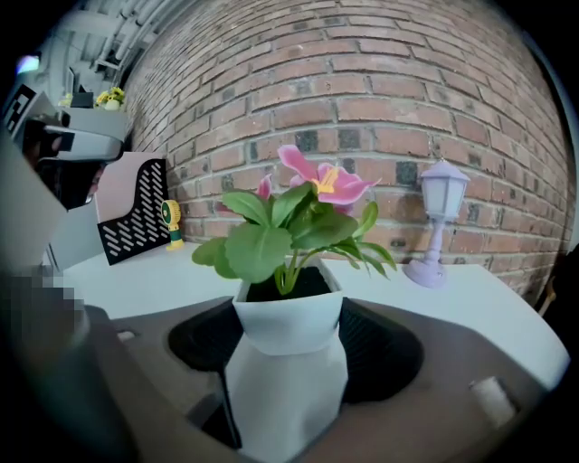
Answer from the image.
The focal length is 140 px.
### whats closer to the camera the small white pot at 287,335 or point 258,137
small white pot at 287,335

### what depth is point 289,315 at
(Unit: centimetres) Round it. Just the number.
7

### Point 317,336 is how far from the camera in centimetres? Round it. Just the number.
7

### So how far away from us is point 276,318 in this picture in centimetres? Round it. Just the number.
7

